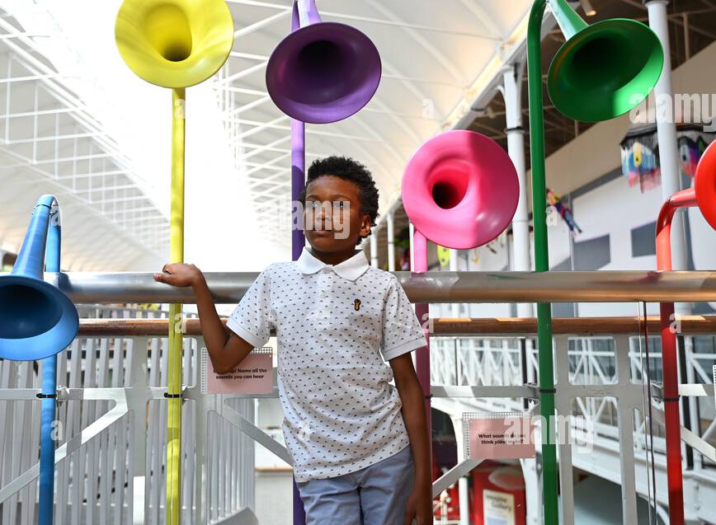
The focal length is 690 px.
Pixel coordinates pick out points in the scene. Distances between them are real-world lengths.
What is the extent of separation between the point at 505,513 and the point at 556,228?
467 cm

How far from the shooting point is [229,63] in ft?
49.2

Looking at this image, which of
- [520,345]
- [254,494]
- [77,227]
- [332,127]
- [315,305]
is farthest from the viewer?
[77,227]

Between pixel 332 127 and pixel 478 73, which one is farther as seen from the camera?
pixel 332 127

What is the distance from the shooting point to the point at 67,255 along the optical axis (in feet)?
89.6

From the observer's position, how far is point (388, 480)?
1417 millimetres

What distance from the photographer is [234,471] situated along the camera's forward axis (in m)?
4.15

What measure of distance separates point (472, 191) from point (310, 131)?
1495cm

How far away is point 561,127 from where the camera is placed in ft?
40.7

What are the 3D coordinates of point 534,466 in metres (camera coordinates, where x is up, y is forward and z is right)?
(-0.52, 1.79, 0.44)

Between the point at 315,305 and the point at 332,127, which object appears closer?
the point at 315,305

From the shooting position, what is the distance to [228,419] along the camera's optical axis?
173 cm

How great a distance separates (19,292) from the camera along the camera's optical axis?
4.48 feet

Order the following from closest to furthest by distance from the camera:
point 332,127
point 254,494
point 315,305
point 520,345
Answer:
1. point 315,305
2. point 520,345
3. point 254,494
4. point 332,127

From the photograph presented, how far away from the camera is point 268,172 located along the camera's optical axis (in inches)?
930

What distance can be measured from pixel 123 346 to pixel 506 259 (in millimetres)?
12616

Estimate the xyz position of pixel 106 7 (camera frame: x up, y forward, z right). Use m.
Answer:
(3.77, 9.94, -3.72)

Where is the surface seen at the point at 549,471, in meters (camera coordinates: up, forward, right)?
(-0.51, 1.73, 0.46)

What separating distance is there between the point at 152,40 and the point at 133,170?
16028mm

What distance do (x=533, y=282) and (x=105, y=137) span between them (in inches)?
593

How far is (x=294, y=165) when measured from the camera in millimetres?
1721

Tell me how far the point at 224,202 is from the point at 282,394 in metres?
20.6

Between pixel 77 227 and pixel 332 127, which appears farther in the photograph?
pixel 77 227
